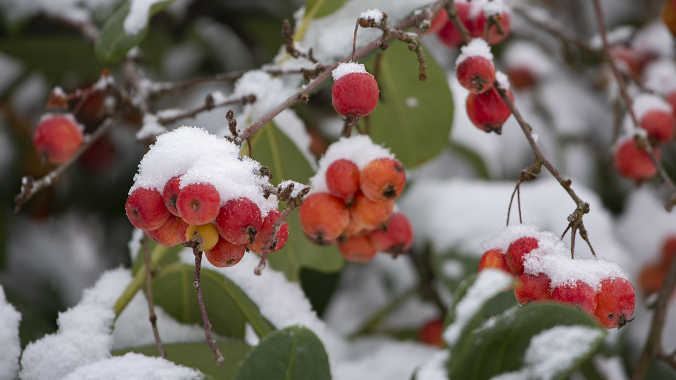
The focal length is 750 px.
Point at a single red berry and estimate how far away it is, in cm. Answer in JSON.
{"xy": [323, 216], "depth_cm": 20.2}
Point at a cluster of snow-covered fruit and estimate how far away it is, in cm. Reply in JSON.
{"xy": [203, 197], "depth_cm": 15.6}
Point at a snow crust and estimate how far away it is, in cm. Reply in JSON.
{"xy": [203, 167], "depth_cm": 16.2}
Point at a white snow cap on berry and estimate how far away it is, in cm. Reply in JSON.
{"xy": [350, 153], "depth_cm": 20.7}
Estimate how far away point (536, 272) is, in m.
0.17
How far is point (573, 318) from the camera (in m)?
0.16
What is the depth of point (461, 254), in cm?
28.4
